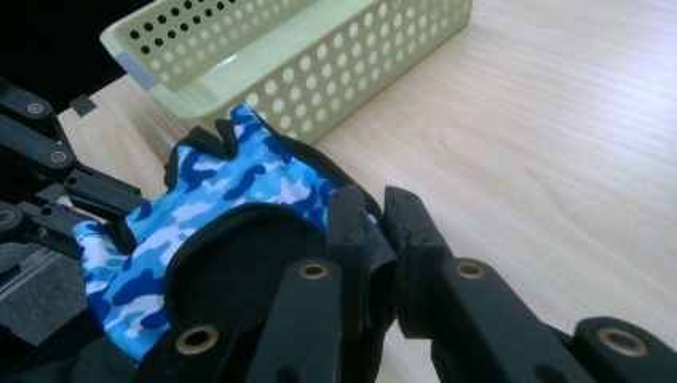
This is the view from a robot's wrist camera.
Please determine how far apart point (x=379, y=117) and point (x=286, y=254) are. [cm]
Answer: Roughly 21.3 cm.
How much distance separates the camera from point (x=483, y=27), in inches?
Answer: Estimated at 12.9 in.
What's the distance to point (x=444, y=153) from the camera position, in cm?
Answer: Somewhere near 24.8 cm.
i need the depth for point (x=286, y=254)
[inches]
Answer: 3.7 in.
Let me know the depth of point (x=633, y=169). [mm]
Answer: It's about 210 mm away.
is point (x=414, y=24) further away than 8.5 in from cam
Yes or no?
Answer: yes
